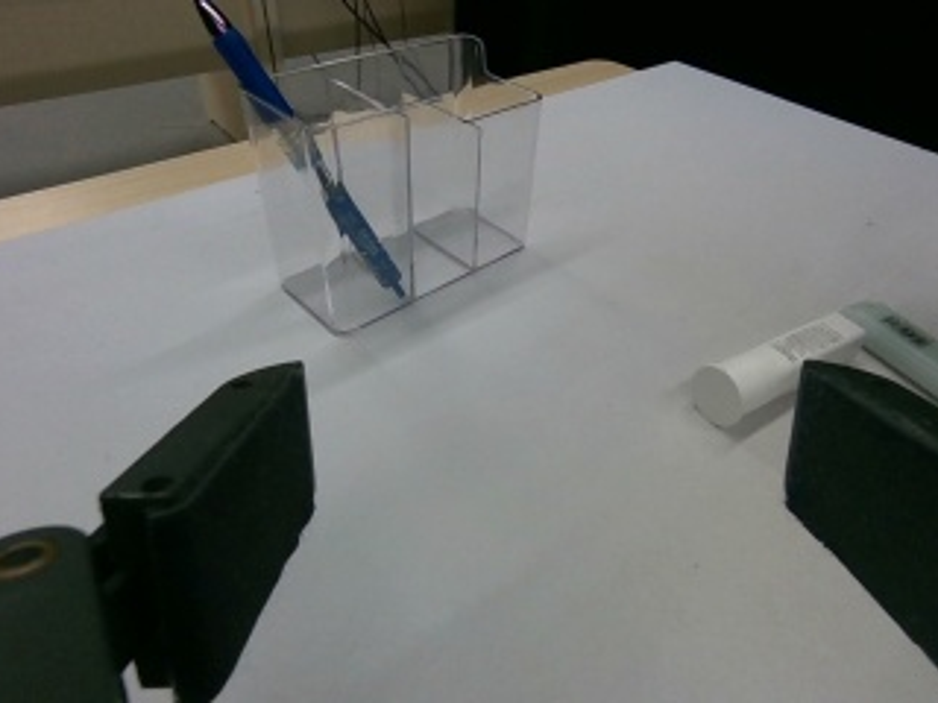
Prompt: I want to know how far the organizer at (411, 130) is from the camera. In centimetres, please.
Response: ~26 centimetres

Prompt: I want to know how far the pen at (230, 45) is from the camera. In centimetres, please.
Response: ~25 centimetres

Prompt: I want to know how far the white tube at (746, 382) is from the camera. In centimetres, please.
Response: ~25 centimetres

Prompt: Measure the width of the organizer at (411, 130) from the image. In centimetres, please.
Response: ~13 centimetres

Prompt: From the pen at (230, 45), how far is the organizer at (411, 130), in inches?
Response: ~3 inches

